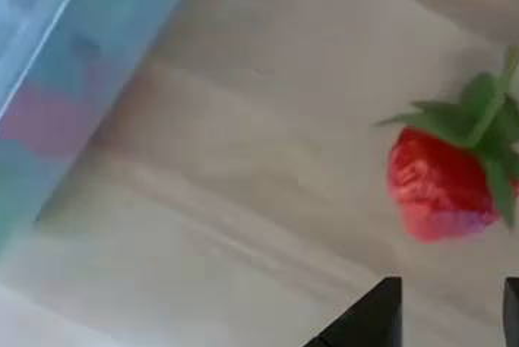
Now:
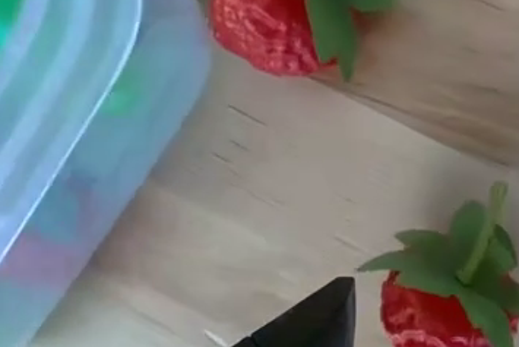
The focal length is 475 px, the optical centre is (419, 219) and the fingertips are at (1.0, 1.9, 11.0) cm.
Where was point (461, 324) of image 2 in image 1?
[469, 179]
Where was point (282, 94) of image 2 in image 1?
out of view
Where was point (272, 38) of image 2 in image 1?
out of view
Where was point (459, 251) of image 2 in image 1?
[468, 120]
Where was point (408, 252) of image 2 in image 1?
[421, 114]
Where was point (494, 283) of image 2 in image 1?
[501, 150]
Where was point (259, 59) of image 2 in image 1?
out of view
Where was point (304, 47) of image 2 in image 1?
out of view
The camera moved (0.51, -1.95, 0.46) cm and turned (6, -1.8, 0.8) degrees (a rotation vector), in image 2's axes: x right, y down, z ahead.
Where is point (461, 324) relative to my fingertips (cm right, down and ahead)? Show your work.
Same point in image 1: (469, 179)
Lens distortion: small
Without the rotation = (469, 179) rotated by (-6, 1.8, -0.8) degrees = (484, 228)
Parallax in y = 228 - 324 = -96 px
Pixels from centre = 228 - 219 = 9 px
Depth = (focal length * move down - pixels from centre * move ahead) / parallax = (475 * (-1.95) - 9 * 0.46) / (-96) = (-926.25 - 4.14) / (-96) = -930.39 / (-96) = 9.7 cm
Right of the camera = (x - centre x) * depth / focal length = (461 - 419) * 9.7 / 475 = 0.9 cm
Down from the camera = (y - centre y) * depth / focal length = (324 - 219) * 9.7 / 475 = 2.1 cm
Offset = (right, down, depth) - fingertips = (0.9, 2.1, 9.7) - (1.0, 1.9, 11.0) = (-0.1, 0.2, -1.3) cm
Between the fingers? yes
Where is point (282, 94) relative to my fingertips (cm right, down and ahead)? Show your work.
Same point in image 1: out of view, so can't triangulate
Depth by eye ≈ 12.1 cm
Right of the camera = (x - centre x) * depth / focal length = (282 - 419) * 12.1 / 475 = -3.5 cm
Down from the camera = (y - centre y) * depth / focal length = (94 - 219) * 12.1 / 475 = -3.2 cm
Offset = (right, down, depth) - fingertips = (-3.5, -3.2, 12.1) - (1.0, 1.9, 11.0) = (-4.5, -5.1, 1.1) cm
Between the fingers? no
